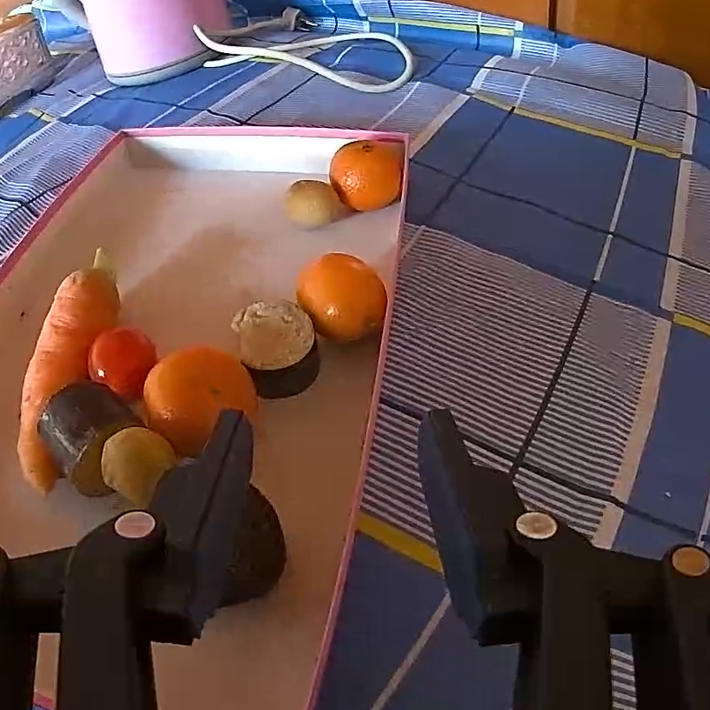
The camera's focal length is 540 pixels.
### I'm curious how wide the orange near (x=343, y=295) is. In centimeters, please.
3.1 centimeters

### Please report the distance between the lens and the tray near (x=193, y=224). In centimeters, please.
28.9 centimeters

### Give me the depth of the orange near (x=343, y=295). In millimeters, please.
205 millimeters

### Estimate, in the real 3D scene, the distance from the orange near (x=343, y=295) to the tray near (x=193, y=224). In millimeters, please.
123 millimeters

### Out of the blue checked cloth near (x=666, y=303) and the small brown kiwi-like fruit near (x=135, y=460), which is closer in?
the small brown kiwi-like fruit

